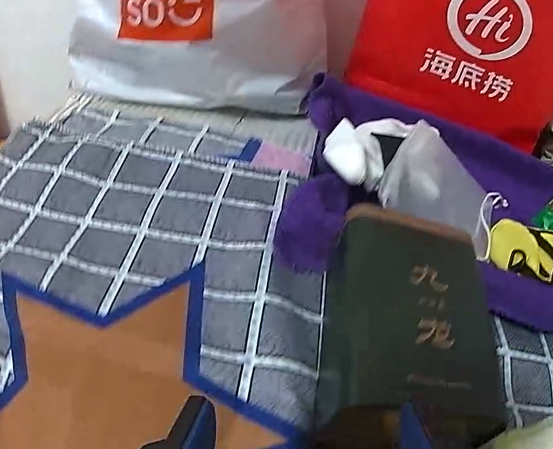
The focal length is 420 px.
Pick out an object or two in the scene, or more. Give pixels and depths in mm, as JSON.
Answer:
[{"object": "red paper bag", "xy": [484, 11], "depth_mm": 323}, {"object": "dark green pouch", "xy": [409, 331], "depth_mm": 168}, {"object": "purple towel", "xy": [530, 167], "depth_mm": 396}, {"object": "checked blue-grey cloth", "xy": [124, 208], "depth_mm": 279}]

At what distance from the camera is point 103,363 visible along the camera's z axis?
0.636ft

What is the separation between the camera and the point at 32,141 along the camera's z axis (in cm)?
30.7

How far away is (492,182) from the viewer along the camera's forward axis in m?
0.391

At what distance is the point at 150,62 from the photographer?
335 mm

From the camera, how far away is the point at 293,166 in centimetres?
34.3

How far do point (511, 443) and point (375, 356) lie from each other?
10.1 centimetres

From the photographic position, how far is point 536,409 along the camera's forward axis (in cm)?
21.5

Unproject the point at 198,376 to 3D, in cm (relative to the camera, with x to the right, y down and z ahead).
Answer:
(-4.1, 7.6, 20.0)

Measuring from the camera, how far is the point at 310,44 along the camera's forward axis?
0.364 metres

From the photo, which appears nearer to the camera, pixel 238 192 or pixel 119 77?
pixel 238 192

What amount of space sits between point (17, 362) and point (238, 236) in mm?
158

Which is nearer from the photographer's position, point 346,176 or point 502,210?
point 346,176

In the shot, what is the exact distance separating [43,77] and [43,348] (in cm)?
52.4

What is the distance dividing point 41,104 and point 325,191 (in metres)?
0.550

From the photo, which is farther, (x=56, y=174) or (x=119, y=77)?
(x=119, y=77)

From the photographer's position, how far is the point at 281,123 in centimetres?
39.3

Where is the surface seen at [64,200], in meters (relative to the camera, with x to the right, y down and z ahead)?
(-0.152, -0.023, 0.275)
